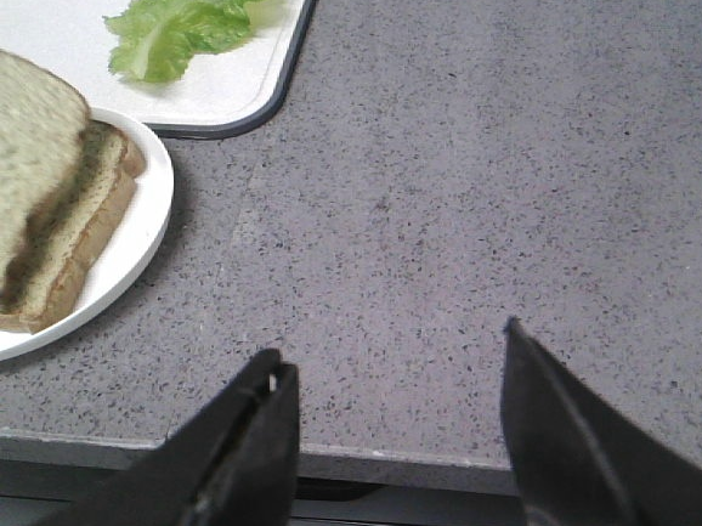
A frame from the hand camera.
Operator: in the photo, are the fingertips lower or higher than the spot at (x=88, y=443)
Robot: In the photo, the fingertips appear higher than the spot at (x=88, y=443).
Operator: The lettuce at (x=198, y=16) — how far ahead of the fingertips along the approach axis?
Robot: About 38 centimetres along the axis.
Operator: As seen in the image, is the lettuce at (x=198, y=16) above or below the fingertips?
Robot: The lettuce at (x=198, y=16) appears above the fingertips in the image.
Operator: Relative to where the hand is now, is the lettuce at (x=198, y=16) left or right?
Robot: Left, as far as I can tell.
